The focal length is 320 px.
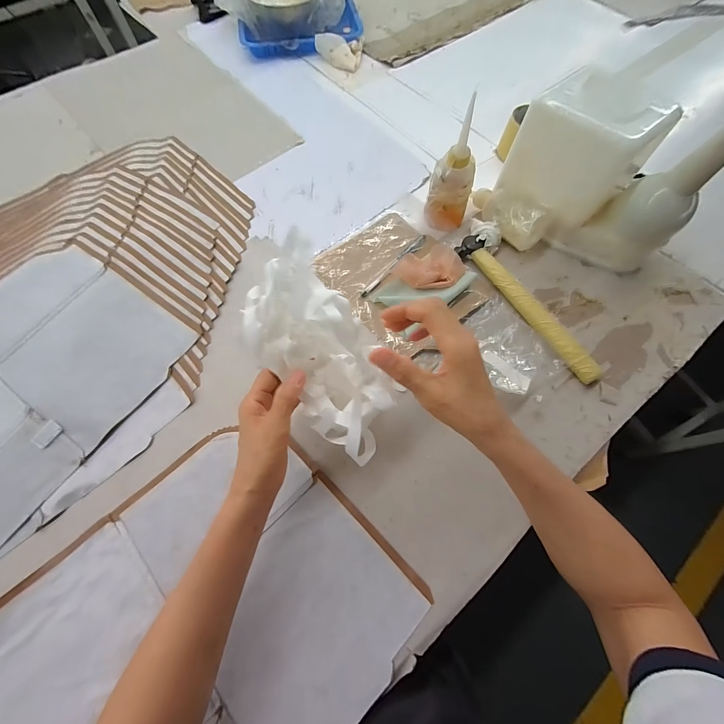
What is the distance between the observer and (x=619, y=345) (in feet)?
1.43

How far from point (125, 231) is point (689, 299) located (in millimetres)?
874

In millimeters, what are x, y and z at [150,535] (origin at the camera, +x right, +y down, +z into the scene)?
(-240, 198, 359)

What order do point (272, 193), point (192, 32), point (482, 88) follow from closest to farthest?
point (272, 193), point (482, 88), point (192, 32)

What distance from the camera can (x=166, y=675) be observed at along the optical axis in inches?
8.97

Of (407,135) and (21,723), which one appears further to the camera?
(407,135)

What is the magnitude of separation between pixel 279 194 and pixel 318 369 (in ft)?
1.35

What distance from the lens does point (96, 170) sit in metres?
0.60

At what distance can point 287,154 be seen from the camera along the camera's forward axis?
1.996 ft

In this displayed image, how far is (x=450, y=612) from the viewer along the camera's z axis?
319 millimetres

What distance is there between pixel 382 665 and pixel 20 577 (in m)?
0.40

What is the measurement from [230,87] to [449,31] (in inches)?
22.91

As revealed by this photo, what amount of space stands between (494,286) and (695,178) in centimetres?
24.8

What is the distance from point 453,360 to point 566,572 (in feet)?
0.82

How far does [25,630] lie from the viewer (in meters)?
0.33

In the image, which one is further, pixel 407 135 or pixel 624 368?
pixel 407 135

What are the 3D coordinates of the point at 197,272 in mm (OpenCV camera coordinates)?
(-256, -140, 491)

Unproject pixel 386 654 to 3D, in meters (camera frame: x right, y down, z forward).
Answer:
(0.024, 0.286, 0.309)

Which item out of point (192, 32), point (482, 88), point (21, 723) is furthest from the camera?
point (192, 32)

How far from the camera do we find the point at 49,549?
35.4 centimetres

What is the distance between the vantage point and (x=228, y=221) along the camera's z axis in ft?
1.78

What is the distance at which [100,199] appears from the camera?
56.0 cm
